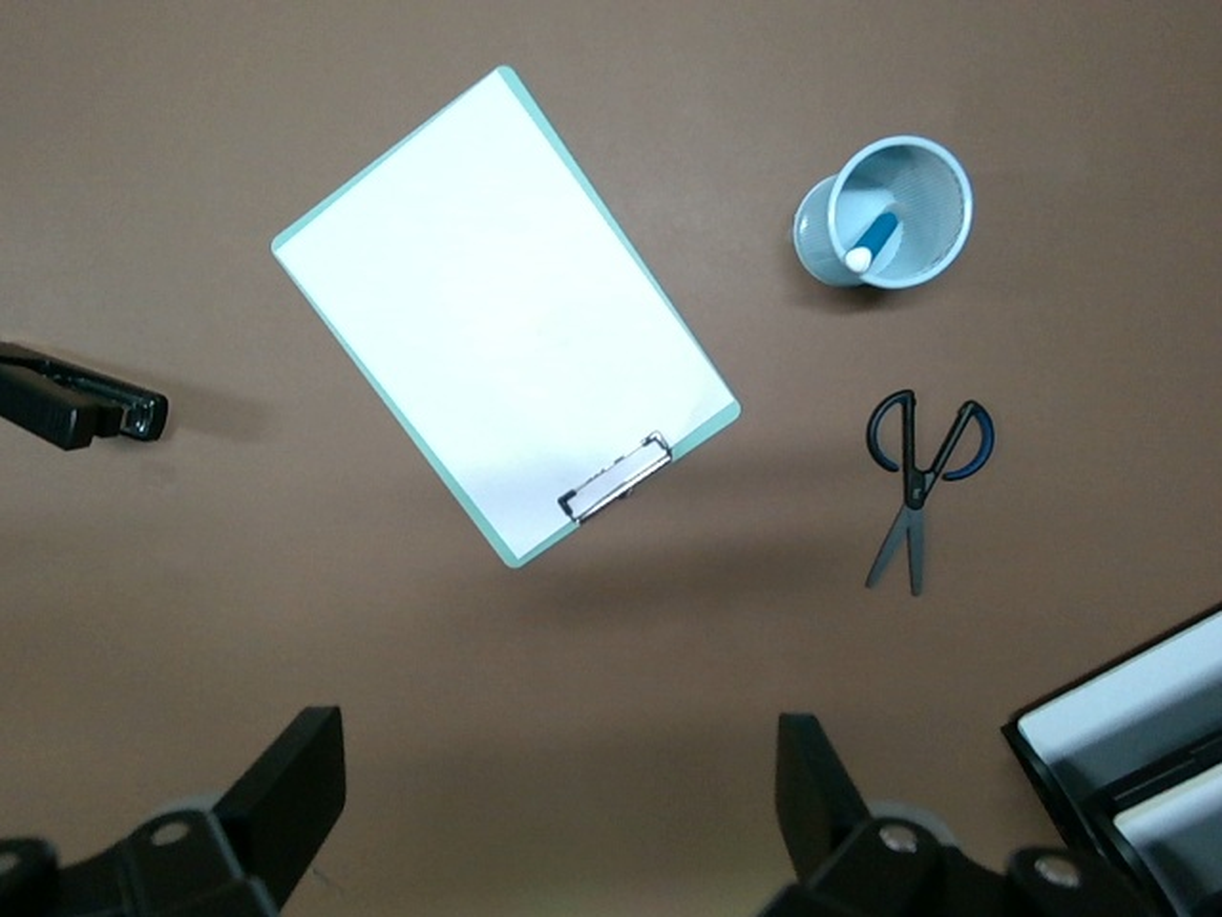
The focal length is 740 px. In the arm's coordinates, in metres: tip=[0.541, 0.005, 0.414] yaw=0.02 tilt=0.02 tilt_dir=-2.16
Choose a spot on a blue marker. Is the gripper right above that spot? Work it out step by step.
Blue marker: pixel (863, 253)
Going straight down, the gripper lands at: (603, 467)
Offset right in the picture ~ 0.162 m
Offset up in the picture ~ 0.144 m
Picture right, in the arm's axes = (cos(yaw), sin(yaw)) = (cos(0.02), sin(0.02)) = (1.000, 0.020)
Picture up, in the arm's axes = (-sin(yaw), cos(yaw)) = (-0.020, 1.000)
Move = offset right * picture right + offset up * picture up = 0.162 * (1.000, 0.020) + 0.144 * (-0.020, 1.000) = (0.159, 0.147) m
New position = tip + move = (0.541, 0.005) + (0.159, 0.147) = (0.700, 0.152) m
Length of the move = sqrt(0.159**2 + 0.147**2) = 0.217 m
Lined up (within 0.02 m)? 0.217 >= 0.02, so no
